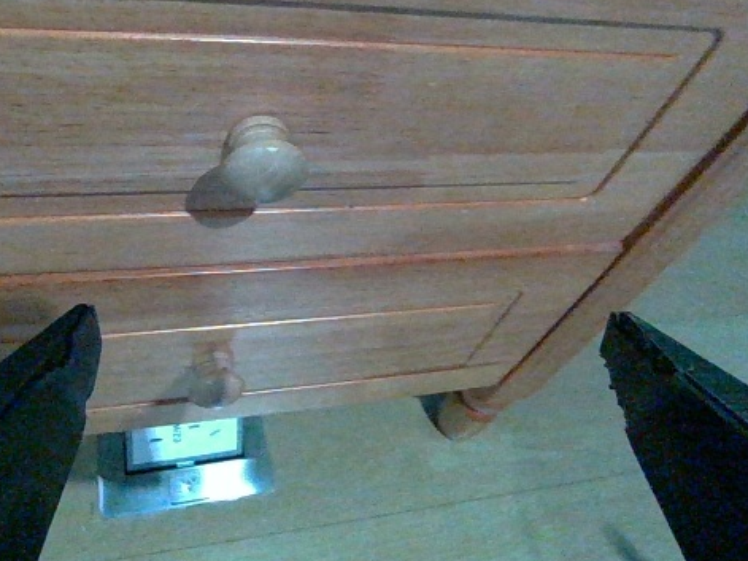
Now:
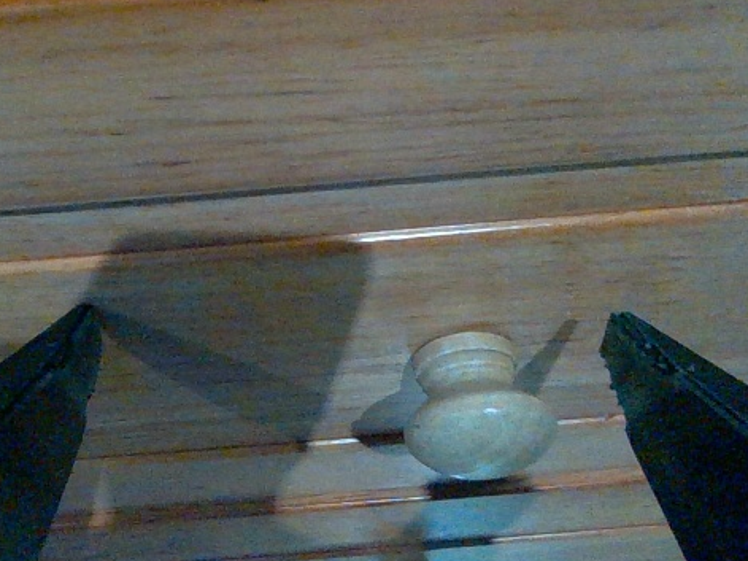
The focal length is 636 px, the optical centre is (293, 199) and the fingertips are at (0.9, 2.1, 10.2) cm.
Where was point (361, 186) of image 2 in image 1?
[204, 0]
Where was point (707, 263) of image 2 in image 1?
[393, 81]
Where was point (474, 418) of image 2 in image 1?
[260, 152]
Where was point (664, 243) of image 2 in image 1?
[371, 64]
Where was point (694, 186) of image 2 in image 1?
[383, 29]
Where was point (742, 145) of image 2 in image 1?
[404, 5]
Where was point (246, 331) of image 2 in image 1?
[125, 101]
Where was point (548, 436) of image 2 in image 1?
[302, 169]
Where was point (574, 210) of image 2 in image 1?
[319, 35]
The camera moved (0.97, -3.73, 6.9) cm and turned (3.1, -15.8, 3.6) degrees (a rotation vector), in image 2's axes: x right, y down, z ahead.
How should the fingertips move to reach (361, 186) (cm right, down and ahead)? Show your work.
Match in image 1: (204, 0)
Lens distortion: small
With the camera's turn undone = (204, 0) rotated by (-3.1, 15.8, -3.6) degrees = (369, 38)
Disparity in y = 38 - 186 = -148 px
Pixels from centre = 38 - 199 = -161 px
Depth = (focal length · move down - pixels from centre · move ahead) / disparity = (636 · (-3.73) - (-161) · 6.9) / (-148) = (-2372.28 - (-1110.9)) / (-148) = -1261.38 / (-148) = 8.5 cm
Right of the camera = (x - centre x) · depth / focal length = (361 - 293) · 8.5 / 636 = 0.9 cm
Down from the camera = (y - centre y) · depth / focal length = (186 - 199) · 8.5 / 636 = -0.2 cm
From the fingertips = (right, down, depth) - fingertips = (0.9, -0.2, 8.5) - (0.9, 2.1, 10.2) = (0.0, -2.3, -1.7) cm
Between the fingers? no
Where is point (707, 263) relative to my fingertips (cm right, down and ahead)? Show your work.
Match in image 1: (393, 81)
Lens distortion: small
With the camera's turn undone = (393, 81) rotated by (-3.1, 15.8, -3.6) degrees = (577, 96)
Disparity in y = 96 - 263 = -167 px
Pixels from centre = 96 - 199 = -103 px
Depth = (focal length · move down - pixels from centre · move ahead) / disparity = (636 · (-3.73) - (-103) · 6.9) / (-167) = (-2372.28 - (-710.7)) / (-167) = -1661.58 / (-167) = 9.9 cm
Right of the camera = (x - centre x) · depth / focal length = (707 - 293) · 9.9 / 636 = 6.4 cm
Down from the camera = (y - centre y) · depth / focal length = (263 - 199) · 9.9 / 636 = 1.0 cm
From the fingertips = (right, down, depth) - fingertips = (6.4, 1.0, 9.9) - (0.9, 2.1, 10.2) = (5.5, -1.1, -0.3) cm
Between the fingers? no
